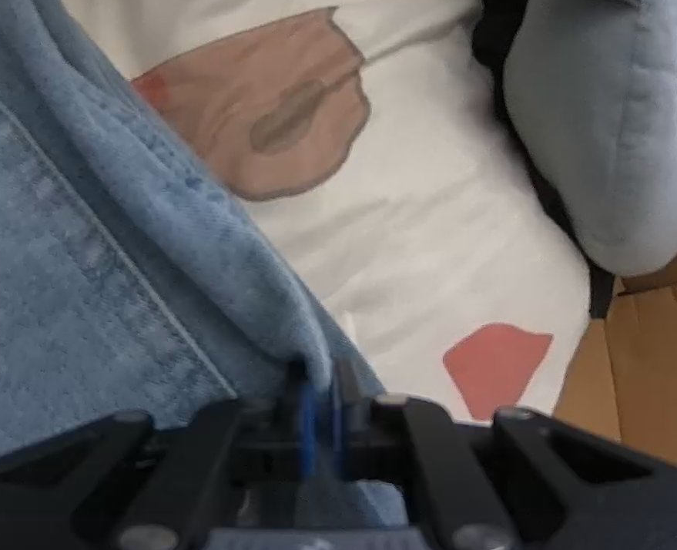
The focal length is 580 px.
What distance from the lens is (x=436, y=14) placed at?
0.818 ft

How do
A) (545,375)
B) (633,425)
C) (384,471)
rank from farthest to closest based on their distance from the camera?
(633,425), (545,375), (384,471)

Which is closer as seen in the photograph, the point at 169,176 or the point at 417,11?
the point at 169,176

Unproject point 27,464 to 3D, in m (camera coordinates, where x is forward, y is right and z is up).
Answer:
(0.073, -0.047, -0.030)

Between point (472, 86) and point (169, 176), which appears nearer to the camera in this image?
point (169, 176)

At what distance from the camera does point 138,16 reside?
0.653 feet

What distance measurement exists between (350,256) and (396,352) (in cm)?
4.7

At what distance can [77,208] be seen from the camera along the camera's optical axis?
0.142 m

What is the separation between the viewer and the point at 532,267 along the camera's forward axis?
0.911ft

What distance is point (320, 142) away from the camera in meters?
0.225

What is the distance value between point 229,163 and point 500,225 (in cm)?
13.4

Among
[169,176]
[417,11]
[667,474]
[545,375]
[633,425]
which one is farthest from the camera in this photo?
[633,425]

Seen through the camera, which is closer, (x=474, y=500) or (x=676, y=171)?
(x=474, y=500)

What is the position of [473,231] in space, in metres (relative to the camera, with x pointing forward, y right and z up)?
(0.257, 0.063, 0.020)

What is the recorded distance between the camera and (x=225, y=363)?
143 mm

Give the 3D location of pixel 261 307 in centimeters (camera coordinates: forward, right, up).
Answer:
(13.5, -1.9, -0.8)

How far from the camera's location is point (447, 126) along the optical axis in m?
0.251

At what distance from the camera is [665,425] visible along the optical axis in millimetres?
471

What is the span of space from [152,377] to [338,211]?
0.368 feet

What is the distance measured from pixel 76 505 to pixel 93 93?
0.361ft

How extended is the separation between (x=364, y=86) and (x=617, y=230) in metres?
0.165

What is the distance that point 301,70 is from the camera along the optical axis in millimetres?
220

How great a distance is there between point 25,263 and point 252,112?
11.1cm
